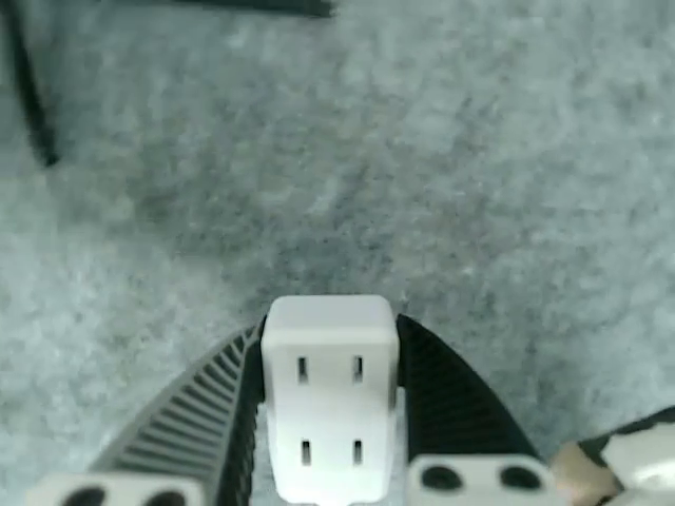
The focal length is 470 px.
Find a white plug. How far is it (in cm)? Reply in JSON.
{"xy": [329, 345], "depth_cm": 10.4}
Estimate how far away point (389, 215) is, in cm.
13.4
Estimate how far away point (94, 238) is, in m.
0.132
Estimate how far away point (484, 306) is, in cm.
14.7
